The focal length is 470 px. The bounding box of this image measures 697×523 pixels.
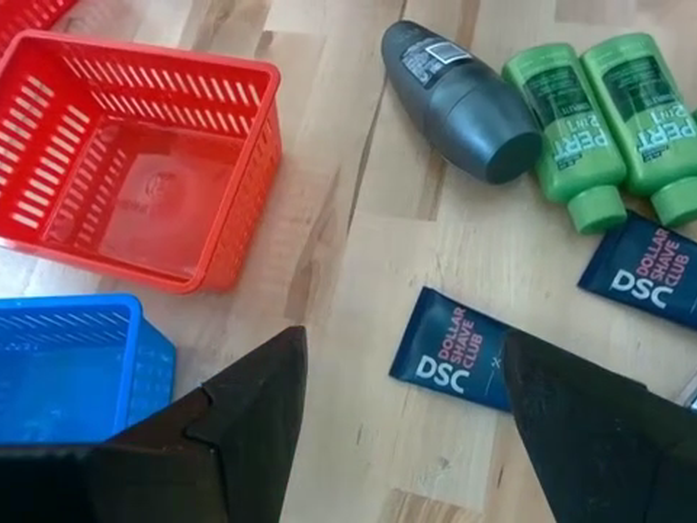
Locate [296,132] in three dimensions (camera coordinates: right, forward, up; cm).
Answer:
(-2.9, 27.1, 7.4)

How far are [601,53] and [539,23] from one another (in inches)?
2.08

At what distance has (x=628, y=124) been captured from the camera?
21.6 centimetres

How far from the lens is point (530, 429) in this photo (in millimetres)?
90

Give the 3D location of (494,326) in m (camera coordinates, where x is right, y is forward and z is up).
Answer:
(0.065, 0.207, -0.029)

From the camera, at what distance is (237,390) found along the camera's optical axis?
74 mm

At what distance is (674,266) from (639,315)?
26 millimetres

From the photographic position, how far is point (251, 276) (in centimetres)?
24.7

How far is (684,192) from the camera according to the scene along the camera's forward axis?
0.20 metres

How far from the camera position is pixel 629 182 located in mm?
214

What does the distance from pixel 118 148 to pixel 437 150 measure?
0.19m

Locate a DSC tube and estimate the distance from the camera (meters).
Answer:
(453, 356), 0.209 meters

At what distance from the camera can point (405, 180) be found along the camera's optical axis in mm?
250

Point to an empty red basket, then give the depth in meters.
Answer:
(113,151), 0.286 meters

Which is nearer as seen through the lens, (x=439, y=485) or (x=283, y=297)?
(x=439, y=485)

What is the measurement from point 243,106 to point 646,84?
7.80 inches

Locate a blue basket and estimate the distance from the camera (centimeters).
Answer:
(26, 365), 25.0 centimeters

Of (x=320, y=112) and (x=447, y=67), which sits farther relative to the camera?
(x=320, y=112)

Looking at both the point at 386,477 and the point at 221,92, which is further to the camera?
the point at 221,92

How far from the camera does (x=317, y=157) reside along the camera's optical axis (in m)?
0.26
